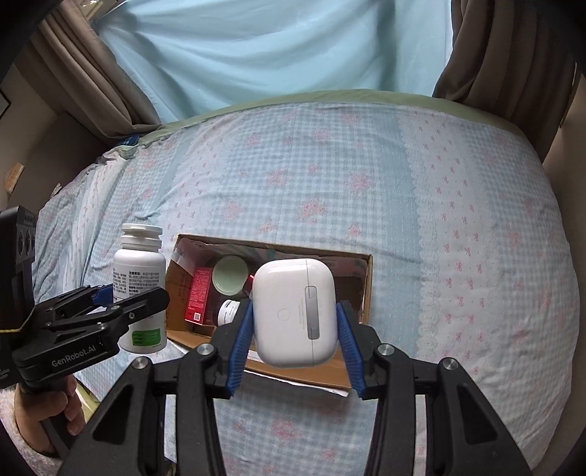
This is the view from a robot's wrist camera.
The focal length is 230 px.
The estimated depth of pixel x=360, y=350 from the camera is 78 mm.
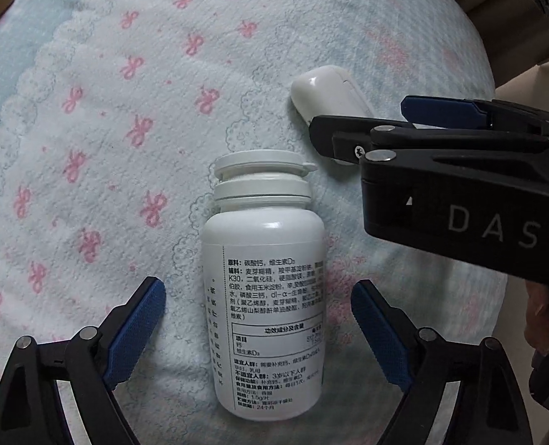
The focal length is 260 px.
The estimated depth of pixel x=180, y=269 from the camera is 140 mm.
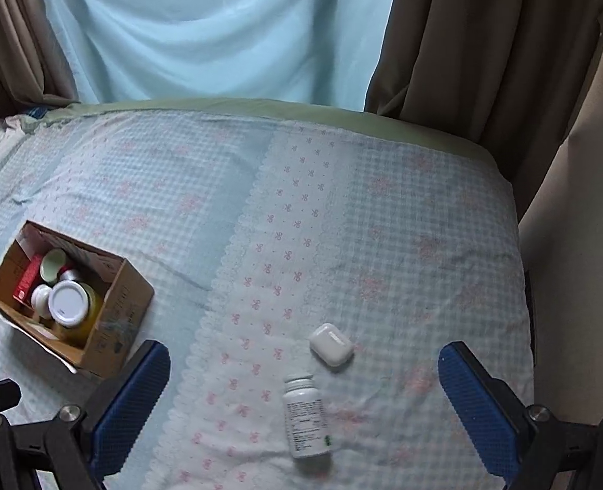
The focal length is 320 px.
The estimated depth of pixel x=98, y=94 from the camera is 1064 mm.
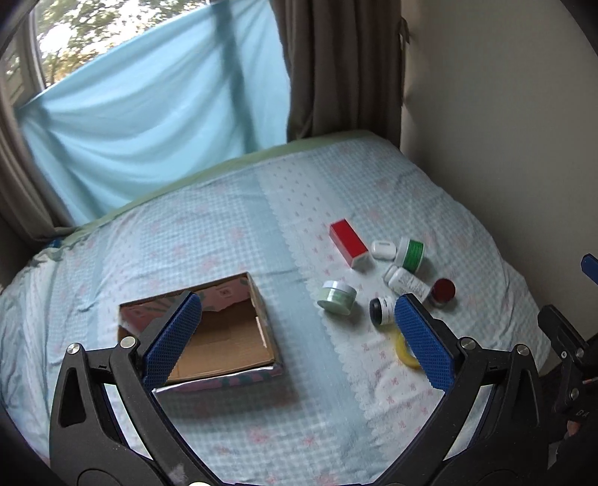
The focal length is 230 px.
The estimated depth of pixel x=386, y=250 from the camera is 568 mm.
